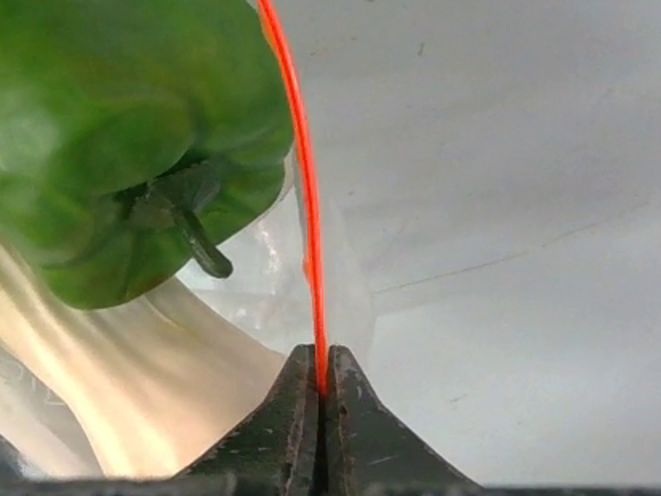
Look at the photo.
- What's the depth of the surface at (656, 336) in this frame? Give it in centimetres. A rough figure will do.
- ~39 centimetres
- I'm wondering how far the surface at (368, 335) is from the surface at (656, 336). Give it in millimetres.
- ~164 millimetres
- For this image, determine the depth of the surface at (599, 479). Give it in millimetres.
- ~382 millimetres
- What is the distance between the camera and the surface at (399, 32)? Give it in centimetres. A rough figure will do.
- ~37 centimetres
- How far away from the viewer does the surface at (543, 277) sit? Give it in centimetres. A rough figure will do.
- ~38 centimetres
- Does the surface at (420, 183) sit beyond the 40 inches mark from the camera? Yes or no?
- no
